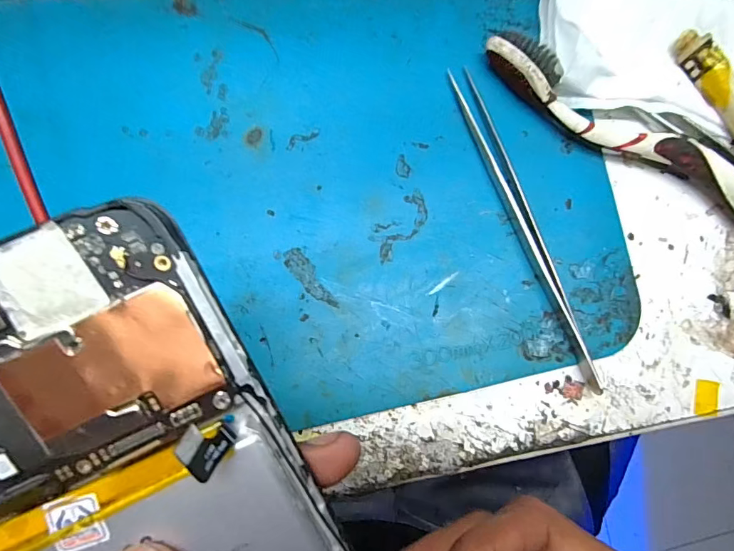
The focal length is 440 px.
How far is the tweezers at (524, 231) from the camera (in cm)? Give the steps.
Opposite edges: (452, 73), (600, 393)
Real size parallel to the image plane ≈ 13.2 cm
Apparent size = √((600 - 452)² + (393 - 73)²) = 353 px
Distance = focal length · real size / apparent size = 440 · 13.2 / 353 = 16.5 cm
